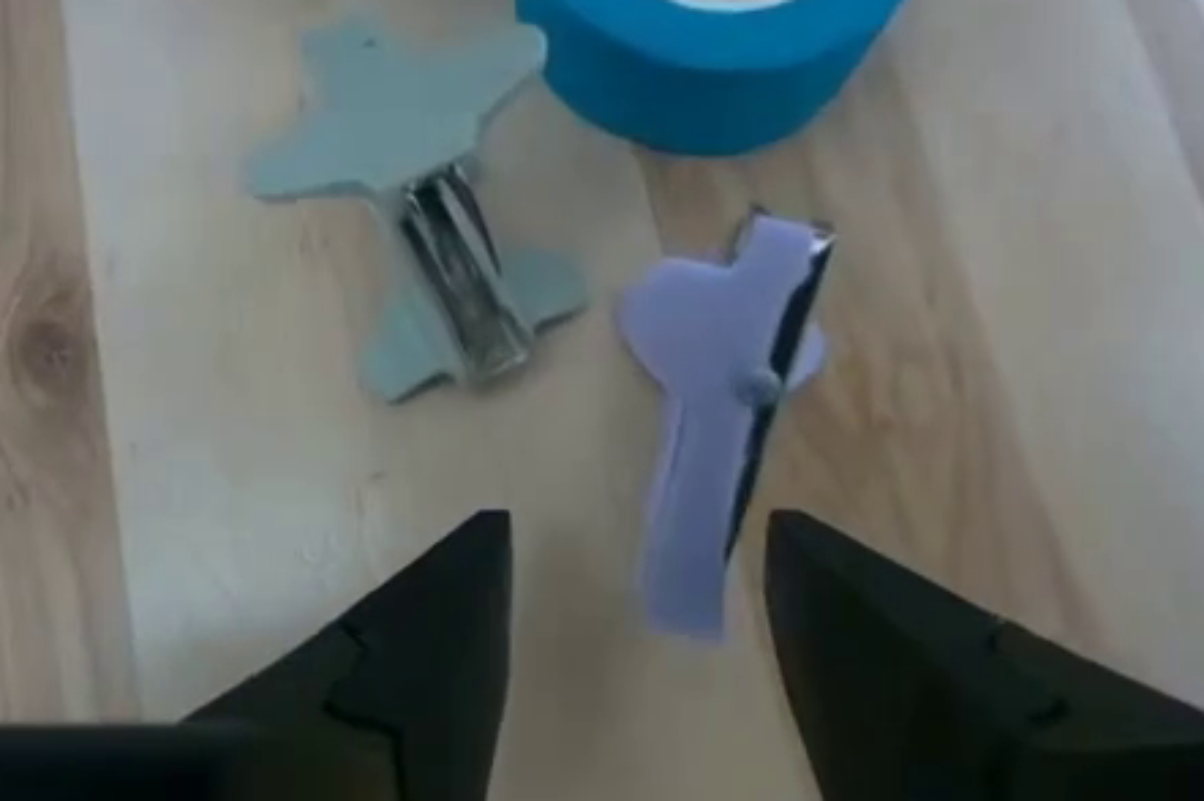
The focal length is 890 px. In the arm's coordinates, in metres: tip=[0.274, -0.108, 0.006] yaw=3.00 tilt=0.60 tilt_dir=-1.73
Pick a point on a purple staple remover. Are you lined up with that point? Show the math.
Purple staple remover: pixel (723, 426)
Going straight down, the gripper lands at: (646, 546)
Error right in the image ~ 0.008 m
Error up in the image ~ 0.013 m
Image right, in the arm's axes = (cos(yaw), sin(yaw)) = (cos(3.00), sin(3.00)) = (-0.990, 0.141)
Image up, in the arm's axes = (-sin(yaw), cos(yaw)) = (-0.141, -0.990)
Move = error right * image right + error up * image up = 0.008 * (-0.990, 0.141) + 0.013 * (-0.141, -0.990) = (-0.010, -0.012) m
Target = tip + move = (0.274, -0.108) + (-0.010, -0.012) = (0.264, -0.120) m
Length of the move = sqrt((-0.010)**2 + (-0.012)**2) = 0.016 m
Lined up (within 0.02 m)? 0.016 < 0.02, so yes
